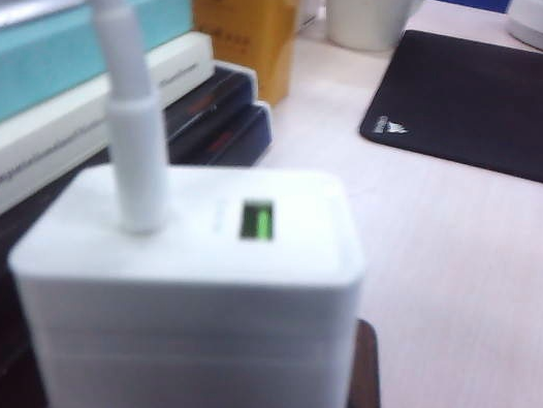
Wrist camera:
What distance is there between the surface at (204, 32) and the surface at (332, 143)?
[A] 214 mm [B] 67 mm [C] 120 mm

C

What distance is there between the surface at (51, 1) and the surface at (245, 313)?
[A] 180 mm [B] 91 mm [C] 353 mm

A

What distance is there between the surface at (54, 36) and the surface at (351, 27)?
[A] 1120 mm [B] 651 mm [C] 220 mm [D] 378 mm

D

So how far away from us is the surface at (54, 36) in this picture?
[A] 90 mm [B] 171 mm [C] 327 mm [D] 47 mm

B

